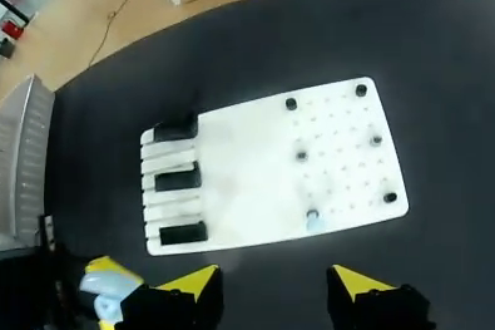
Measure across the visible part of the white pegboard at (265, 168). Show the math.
Real span ≈ 15.5 cm
Edges: (252, 102), (281, 239)
Span in the image = √((281 - 252)² + (239 - 102)²) = 140 px
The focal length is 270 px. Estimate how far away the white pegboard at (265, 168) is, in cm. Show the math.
Distance from the camera = focal length × real span / span in the image = 270 × 15.5 / 140 = 29.9 cm
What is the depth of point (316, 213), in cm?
25.3
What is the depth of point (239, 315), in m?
0.260
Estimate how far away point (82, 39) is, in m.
1.502
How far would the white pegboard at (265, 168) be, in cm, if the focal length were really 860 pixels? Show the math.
Distance from the camera = focal length × real span / span in the image = 860 × 15.5 / 140 = 95.2 cm
